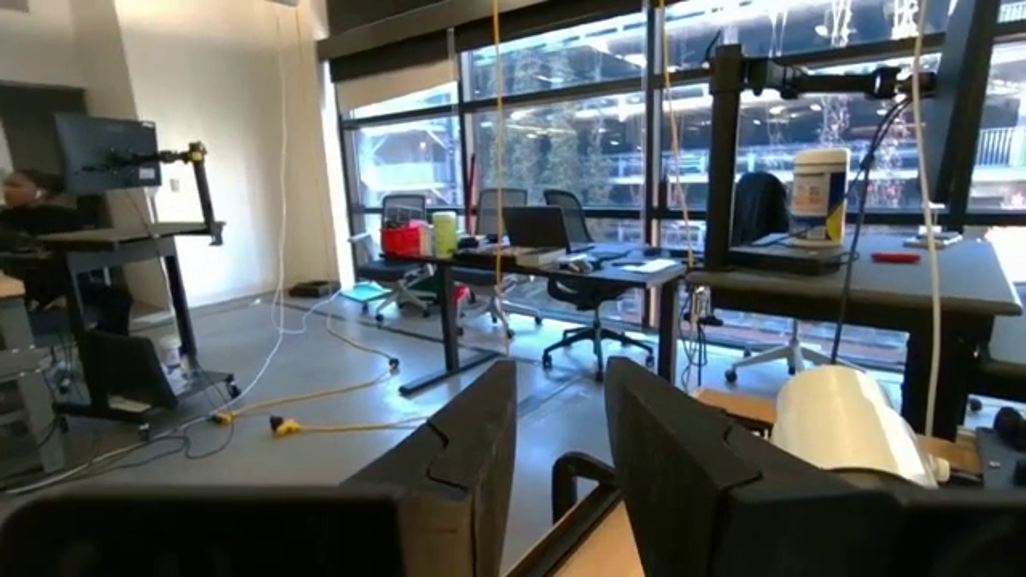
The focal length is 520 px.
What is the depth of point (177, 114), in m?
4.02
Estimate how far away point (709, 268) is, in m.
0.98
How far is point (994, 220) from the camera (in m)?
2.60
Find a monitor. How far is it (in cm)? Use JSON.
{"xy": [108, 145], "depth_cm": 235.4}
